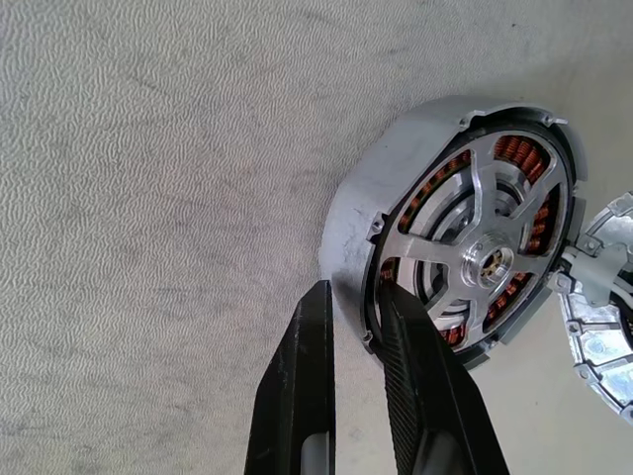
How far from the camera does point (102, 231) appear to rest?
0.332 feet

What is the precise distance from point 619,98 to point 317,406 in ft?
0.641

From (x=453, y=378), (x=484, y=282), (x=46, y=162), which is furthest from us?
(x=484, y=282)

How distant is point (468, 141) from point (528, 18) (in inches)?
2.95

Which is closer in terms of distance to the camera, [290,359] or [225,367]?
[290,359]

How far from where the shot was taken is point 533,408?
0.237 m

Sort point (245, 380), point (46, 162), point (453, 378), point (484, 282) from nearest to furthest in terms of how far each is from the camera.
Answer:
point (453, 378), point (46, 162), point (484, 282), point (245, 380)

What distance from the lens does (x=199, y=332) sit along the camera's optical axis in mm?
125

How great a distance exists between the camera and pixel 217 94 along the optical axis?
100 millimetres

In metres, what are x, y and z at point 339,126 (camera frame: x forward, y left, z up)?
(0.117, -0.009, 0.033)

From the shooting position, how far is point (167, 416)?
0.131 meters

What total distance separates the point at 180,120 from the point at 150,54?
0.016m

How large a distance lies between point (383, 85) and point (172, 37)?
61 mm

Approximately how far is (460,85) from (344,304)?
85 mm

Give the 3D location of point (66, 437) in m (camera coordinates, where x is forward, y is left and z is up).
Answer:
(0.119, 0.075, -0.062)

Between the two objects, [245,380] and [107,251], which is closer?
[107,251]

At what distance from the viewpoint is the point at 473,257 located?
110 millimetres

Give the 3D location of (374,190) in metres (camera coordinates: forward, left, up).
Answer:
(0.097, -0.016, 0.011)

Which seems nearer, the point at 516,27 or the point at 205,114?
the point at 205,114

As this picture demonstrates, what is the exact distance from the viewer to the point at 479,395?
6.7 centimetres

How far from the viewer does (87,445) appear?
0.403 feet

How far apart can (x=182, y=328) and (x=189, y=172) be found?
0.049 metres

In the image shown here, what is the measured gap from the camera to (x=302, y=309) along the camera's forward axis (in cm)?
8.4
